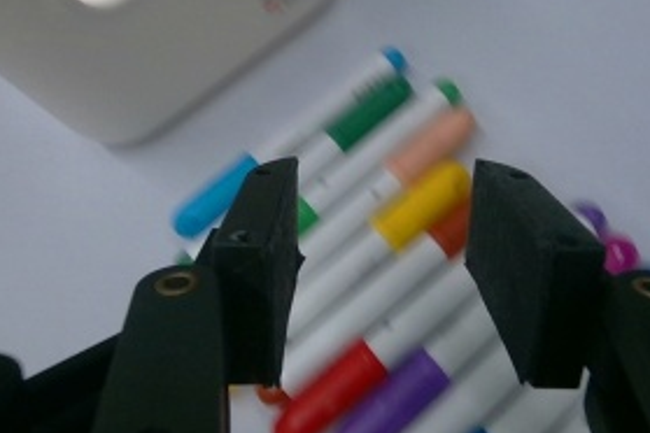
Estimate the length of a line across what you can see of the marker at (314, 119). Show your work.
Actual size ≈ 13.5 cm
Opposite edges: (176, 229), (399, 53)
Size in pixels = √((399 - 176)² + (229 - 53)²) = 284 px
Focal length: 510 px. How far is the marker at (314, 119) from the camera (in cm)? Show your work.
Distance = focal length · actual size / size in pixels = 510 · 13.5 / 284 = 24.2 cm
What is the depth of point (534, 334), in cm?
7.4
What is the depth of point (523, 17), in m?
0.265
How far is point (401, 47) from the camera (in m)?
0.268
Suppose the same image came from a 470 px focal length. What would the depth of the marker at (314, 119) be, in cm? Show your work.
Distance = focal length · actual size / size in pixels = 470 · 13.5 / 284 = 22.3 cm
